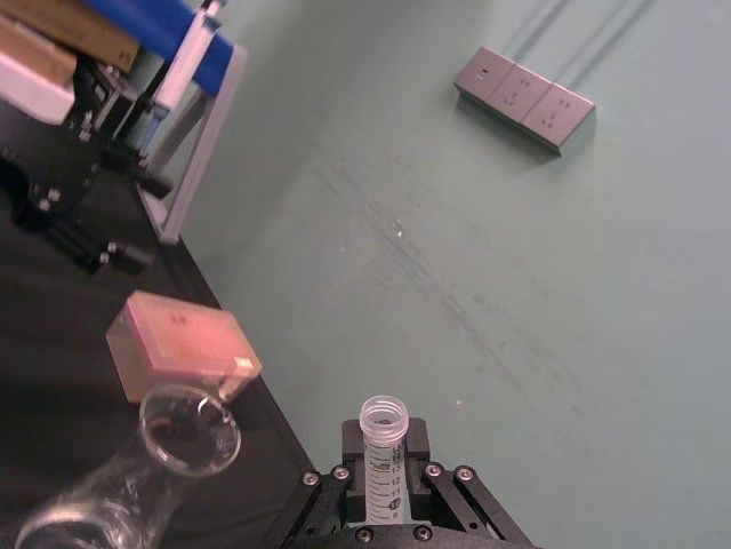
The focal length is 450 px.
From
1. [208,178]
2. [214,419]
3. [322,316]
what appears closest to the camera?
[214,419]

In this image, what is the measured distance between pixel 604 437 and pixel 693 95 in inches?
20.55

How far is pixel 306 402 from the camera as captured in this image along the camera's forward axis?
91.3 cm

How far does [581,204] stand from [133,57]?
4.843ft

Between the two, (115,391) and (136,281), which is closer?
(115,391)

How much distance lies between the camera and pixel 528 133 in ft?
2.534

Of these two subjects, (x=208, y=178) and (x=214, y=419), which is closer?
(x=214, y=419)

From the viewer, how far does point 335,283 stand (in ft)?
3.047

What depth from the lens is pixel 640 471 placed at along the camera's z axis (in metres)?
0.601

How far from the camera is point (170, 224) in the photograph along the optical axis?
0.610 metres

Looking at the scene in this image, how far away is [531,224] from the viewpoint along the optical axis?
29.52 inches

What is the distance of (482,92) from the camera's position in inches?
31.92

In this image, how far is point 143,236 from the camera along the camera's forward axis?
58.6 centimetres

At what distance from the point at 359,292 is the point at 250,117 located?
1.965ft

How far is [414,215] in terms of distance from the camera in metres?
0.867

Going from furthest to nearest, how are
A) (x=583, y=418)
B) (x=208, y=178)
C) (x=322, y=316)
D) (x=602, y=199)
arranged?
(x=208, y=178) → (x=322, y=316) → (x=602, y=199) → (x=583, y=418)

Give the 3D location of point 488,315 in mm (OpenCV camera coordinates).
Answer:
(210, 67, 758)

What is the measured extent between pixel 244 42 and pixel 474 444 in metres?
1.179

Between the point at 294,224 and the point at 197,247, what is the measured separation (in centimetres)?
33.3

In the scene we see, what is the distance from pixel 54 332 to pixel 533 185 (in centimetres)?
70.0

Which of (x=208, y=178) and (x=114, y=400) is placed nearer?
(x=114, y=400)

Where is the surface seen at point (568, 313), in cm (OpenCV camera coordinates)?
(31.6, 6.0, 69.2)

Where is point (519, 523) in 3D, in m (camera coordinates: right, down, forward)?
(0.233, 0.372, 0.669)
